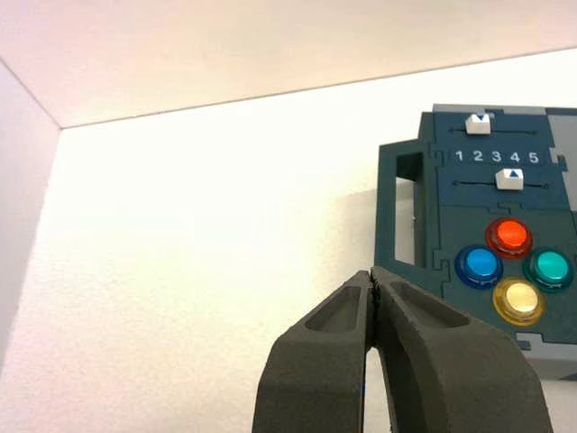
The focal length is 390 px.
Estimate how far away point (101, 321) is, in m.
0.352
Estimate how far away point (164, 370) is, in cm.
32.8
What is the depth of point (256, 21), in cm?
40.7
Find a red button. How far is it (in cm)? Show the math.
Pixel: (508, 234)
Endpoints: (486, 238), (531, 238)
Size in pixels = 531 - 486 = 45 px
Physical size ~ 3.1 cm
Depth = focal length * physical size / size in pixels = 390 * 3.1 / 45 = 26.9 cm
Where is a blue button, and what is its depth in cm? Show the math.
Pixel: (476, 263)
Endpoints: (455, 267), (501, 267)
Size in pixels = 501 - 455 = 46 px
Physical size ~ 3.1 cm
Depth = focal length * physical size / size in pixels = 390 * 3.1 / 46 = 26.3 cm
